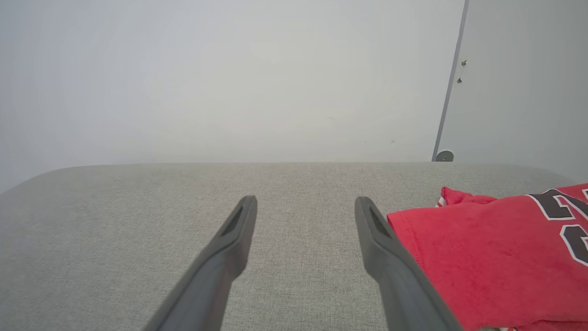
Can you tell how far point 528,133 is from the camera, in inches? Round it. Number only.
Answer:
22
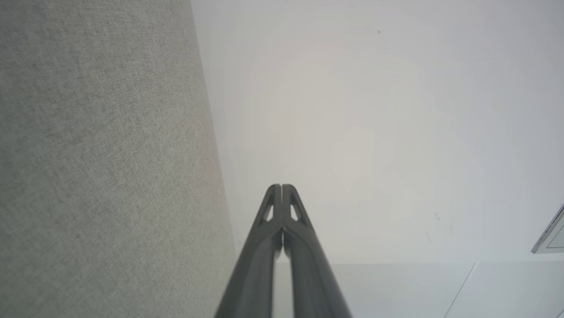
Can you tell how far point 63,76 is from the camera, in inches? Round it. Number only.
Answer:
5
